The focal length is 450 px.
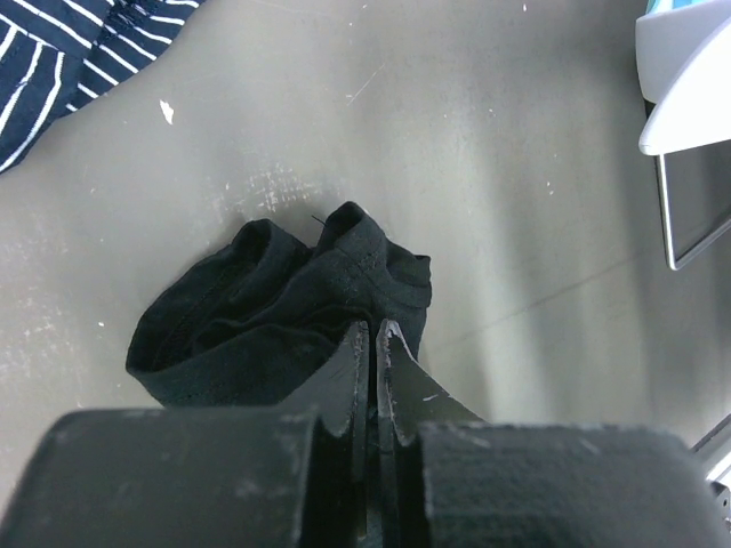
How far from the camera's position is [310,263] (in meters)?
0.15

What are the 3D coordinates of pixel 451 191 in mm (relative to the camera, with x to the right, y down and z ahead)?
(36, -38, 201)

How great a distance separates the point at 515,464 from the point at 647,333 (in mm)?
319

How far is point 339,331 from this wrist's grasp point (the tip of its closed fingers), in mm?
12

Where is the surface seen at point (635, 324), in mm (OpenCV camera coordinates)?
(173, 33, 289)

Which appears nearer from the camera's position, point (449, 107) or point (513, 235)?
point (449, 107)

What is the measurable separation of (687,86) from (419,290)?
3.80 inches

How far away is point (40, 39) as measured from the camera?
11.2 centimetres

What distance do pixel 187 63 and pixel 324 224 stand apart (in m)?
0.07

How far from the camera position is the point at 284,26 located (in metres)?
0.15

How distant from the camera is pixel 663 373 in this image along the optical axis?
0.32 meters

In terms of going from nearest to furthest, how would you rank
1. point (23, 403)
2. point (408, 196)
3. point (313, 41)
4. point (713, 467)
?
point (23, 403)
point (313, 41)
point (408, 196)
point (713, 467)

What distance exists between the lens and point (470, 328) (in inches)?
8.57

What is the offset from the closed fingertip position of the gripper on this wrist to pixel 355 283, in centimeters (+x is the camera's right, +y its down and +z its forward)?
(-0.6, -1.6, 0.2)

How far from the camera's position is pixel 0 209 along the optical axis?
0.404 ft

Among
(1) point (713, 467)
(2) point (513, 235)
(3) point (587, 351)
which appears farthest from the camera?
(1) point (713, 467)

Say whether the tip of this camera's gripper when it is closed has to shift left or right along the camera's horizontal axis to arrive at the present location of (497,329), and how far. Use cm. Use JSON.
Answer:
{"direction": "right", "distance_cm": 6.3}

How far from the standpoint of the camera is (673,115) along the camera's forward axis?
0.10m

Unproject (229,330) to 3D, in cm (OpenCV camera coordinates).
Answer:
(-4.8, 1.9, 14.9)

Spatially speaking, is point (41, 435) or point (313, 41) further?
point (313, 41)

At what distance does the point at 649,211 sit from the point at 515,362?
0.457ft

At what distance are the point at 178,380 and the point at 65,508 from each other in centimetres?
11.9

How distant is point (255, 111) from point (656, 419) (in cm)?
33.8

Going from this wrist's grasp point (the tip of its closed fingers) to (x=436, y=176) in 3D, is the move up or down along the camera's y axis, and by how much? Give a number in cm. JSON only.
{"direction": "up", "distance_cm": 6.2}

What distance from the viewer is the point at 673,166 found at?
28.5 cm

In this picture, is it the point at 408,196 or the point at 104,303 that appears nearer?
the point at 104,303

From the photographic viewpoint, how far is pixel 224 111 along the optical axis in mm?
149
